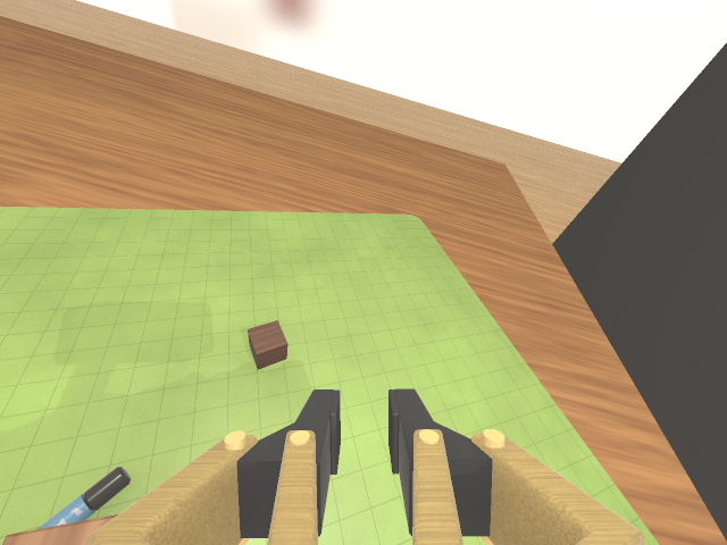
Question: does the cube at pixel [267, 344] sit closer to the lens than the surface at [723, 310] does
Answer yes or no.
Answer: yes

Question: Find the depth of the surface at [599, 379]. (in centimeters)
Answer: 22.3

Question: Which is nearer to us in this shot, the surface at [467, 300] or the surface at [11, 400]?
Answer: surface at [11, 400]

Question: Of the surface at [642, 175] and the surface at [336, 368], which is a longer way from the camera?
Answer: surface at [642, 175]

